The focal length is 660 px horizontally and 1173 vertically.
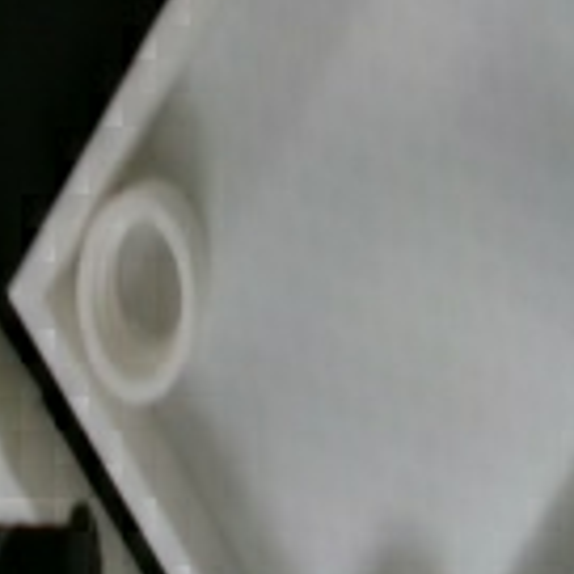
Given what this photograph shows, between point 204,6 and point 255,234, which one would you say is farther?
point 255,234

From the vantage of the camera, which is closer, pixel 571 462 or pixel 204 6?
pixel 204 6

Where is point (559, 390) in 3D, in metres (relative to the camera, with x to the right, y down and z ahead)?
(0.090, 0.019, 0.216)

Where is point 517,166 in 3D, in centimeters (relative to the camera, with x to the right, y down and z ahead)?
(7.4, -2.2, 20.9)

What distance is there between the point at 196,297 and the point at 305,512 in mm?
56

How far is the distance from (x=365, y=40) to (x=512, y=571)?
0.111 meters

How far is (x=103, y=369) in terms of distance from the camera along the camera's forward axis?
0.201 metres

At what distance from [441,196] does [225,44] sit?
0.242ft

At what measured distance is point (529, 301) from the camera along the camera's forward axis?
0.213 meters

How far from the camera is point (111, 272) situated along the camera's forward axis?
208 millimetres

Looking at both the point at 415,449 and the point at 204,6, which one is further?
the point at 415,449

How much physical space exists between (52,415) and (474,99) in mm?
149

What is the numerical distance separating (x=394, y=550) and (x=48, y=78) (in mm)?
142

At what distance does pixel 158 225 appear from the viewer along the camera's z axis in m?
0.200

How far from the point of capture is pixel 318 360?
21.8 cm

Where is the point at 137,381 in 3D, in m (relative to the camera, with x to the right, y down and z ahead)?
(-0.044, 0.016, 0.201)

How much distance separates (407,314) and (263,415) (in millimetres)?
51

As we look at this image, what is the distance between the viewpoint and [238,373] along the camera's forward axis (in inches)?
8.65

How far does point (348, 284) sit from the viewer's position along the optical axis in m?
0.215

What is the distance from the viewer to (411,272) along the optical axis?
0.214 metres

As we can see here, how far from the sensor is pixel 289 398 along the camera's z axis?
220 mm
